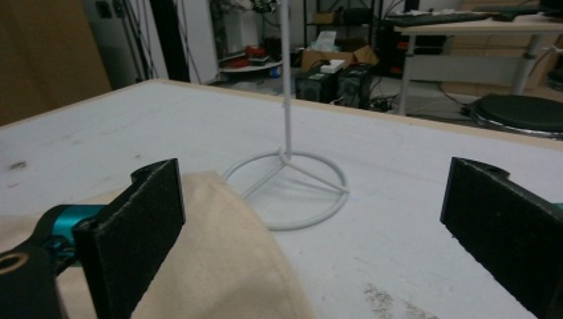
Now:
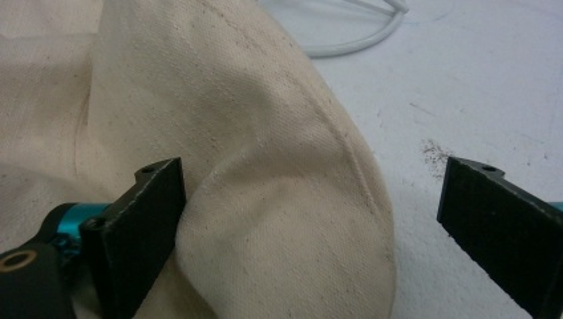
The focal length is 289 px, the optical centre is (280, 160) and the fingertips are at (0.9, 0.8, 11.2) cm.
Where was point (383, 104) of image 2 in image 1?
[335, 259]
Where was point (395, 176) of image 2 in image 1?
[345, 312]
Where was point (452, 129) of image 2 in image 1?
[384, 274]
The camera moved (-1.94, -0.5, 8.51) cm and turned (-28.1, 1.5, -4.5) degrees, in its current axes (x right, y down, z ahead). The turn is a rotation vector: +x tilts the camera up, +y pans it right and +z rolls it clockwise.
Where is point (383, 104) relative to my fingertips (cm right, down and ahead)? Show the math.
Match in image 1: (335, 259)
Lens distortion: small
With the camera's turn undone = (335, 259) rotated by (28.1, -1.5, 4.5) degrees = (323, 117)
Parallax in x = 323 − 383 = -60 px
Pixels from centre = 323 − 280 = 43 px
Depth = (focal length × move right − pixels from centre × move ahead) / parallax = (289 × (-1.94) − 43 × 8.51) / (-60) = (-560.66 − 365.93) / (-60) = -926.59 / (-60) = 15.4 cm
Right of the camera = (x − centre x) × depth / focal length = (383 − 280) × 15.4 / 289 = 5.5 cm
Down from the camera = (y − centre y) × depth / focal length = (104 − 160) × 15.4 / 289 = -3.0 cm
From the fingertips = (right, down, depth) − fingertips = (5.5, -3.0, 15.4) − (0.9, 0.8, 11.2) = (4.6, -3.8, 4.2) cm
Is that point where the fingertips would close? no
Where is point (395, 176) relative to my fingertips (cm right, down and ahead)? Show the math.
Match in image 1: (345, 312)
Lens distortion: small
With the camera's turn undone = (345, 312) rotated by (28.1, -1.5, 4.5) degrees = (324, 162)
Parallax in x = 324 − 395 = -71 px
Pixels from centre = 324 − 280 = 44 px
Depth = (focal length × move right − pixels from centre × move ahead) / parallax = (289 × (-1.94) − 44 × 8.51) / (-71) = (-560.66 − 374.44) / (-71) = -935.1 / (-71) = 13.2 cm
Right of the camera = (x − centre x) × depth / focal length = (395 − 280) × 13.2 / 289 = 5.3 cm
Down from the camera = (y − centre y) × depth / focal length = (176 − 160) × 13.2 / 289 = 0.7 cm
From the fingertips = (right, down, depth) − fingertips = (5.3, 0.7, 13.2) − (0.9, 0.8, 11.2) = (4.4, -0.1, 2.0) cm
Is that point where the fingertips would close? no
